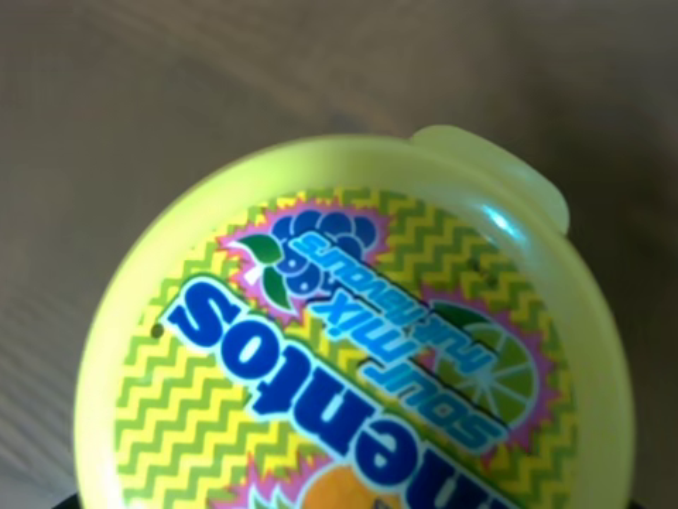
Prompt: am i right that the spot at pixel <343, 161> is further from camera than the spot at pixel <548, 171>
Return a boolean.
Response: false

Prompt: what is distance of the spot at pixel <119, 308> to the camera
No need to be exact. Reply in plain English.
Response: Close to 6 cm.

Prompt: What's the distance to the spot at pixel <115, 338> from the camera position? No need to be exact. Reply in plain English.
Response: Approximately 6 cm.

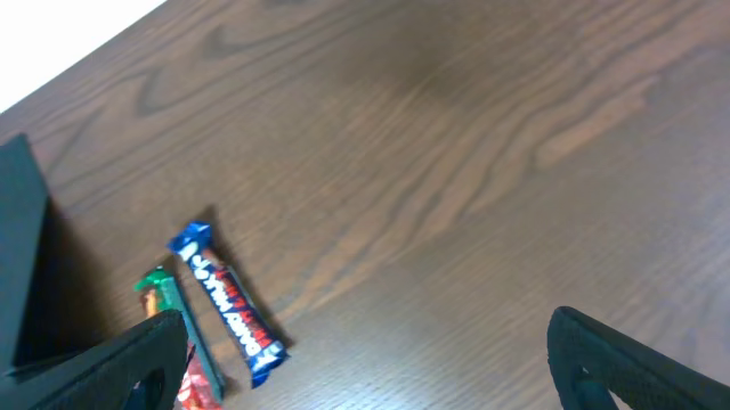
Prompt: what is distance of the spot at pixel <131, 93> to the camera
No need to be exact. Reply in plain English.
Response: Close to 37 cm.

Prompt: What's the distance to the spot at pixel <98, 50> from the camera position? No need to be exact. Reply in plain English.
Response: Approximately 39 cm.

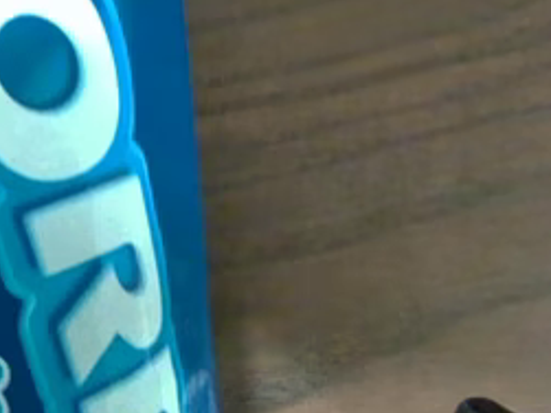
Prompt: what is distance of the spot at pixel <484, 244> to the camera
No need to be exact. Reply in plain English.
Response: Close to 13 cm.

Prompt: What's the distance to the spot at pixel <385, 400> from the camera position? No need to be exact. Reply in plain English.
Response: Approximately 13 cm.

